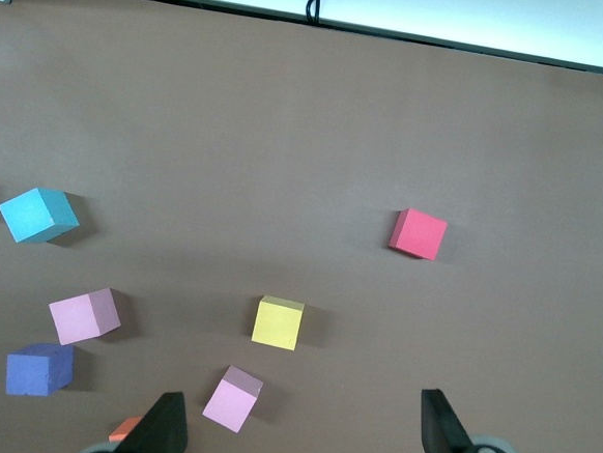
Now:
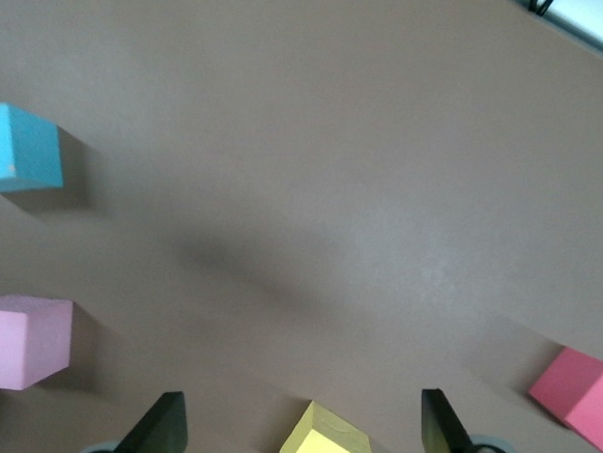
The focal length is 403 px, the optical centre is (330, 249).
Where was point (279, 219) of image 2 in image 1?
[207, 198]
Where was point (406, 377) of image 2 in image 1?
[314, 262]
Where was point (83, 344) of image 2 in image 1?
[124, 310]
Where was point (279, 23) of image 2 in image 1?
[166, 86]
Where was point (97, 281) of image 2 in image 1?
[119, 271]
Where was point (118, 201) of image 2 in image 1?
[114, 222]
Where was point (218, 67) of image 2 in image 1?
[141, 125]
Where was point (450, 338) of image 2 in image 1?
[331, 230]
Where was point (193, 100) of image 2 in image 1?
[134, 148]
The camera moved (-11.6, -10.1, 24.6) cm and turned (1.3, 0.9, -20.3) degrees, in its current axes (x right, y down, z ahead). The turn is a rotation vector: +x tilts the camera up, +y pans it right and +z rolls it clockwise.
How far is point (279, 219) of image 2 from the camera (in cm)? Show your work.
In image 1: (207, 198)
Lens distortion: small
Corrected for the turn = (207, 198) rotated by (-1.3, -0.9, 20.3) degrees = (224, 166)
Parallax in x = 224 - 279 = -55 px
Pixels from centre = 224 - 330 = -106 px
Depth = (focal length * move right - pixels from centre * move ahead) / parallax = (403 * (-11.6) - (-106) * 24.6) / (-55) = (-4674.8 - (-2607.6)) / (-55) = -2067.2 / (-55) = 37.6 cm
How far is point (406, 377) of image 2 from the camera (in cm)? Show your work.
In image 1: (314, 262)
Lens distortion: small
Corrected for the turn = (314, 262) rotated by (-1.3, -0.9, 20.3) degrees = (303, 264)
Parallax in y = 264 - 377 = -113 px
Pixels from centre = 264 - 249 = 15 px
Depth = (focal length * move down - pixels from centre * move ahead) / parallax = (403 * (-10.1) - 15 * 24.6) / (-113) = (-4070.3 - 369) / (-113) = -4439.3 / (-113) = 39.3 cm
